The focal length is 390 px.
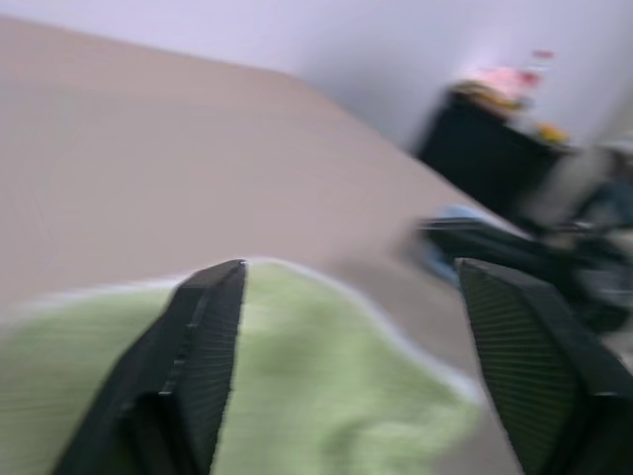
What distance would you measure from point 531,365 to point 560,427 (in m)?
0.011

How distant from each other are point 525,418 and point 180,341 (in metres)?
0.064

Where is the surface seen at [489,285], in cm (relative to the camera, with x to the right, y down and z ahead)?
(3.9, 1.1, 8.8)

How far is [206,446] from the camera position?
6.9 centimetres

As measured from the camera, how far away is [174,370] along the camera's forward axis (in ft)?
0.197

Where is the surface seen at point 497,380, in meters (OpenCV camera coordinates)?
(0.038, 0.030, 0.081)

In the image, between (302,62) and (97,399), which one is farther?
(302,62)

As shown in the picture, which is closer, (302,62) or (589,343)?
(589,343)

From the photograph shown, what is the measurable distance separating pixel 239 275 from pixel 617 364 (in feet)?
0.258

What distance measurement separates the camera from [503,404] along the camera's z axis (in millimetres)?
78

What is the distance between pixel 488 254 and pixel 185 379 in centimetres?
17.3

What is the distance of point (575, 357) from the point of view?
0.203 feet

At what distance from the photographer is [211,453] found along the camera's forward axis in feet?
0.238

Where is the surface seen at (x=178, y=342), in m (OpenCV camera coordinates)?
(-0.023, 0.017, 0.064)

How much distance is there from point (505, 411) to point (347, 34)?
87.8 centimetres

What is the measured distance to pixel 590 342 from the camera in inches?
2.52

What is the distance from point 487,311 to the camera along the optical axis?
88mm

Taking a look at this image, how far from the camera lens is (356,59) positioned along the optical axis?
86.8 centimetres

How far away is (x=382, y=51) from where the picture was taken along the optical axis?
89.1 centimetres

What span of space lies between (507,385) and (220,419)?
5.8 centimetres
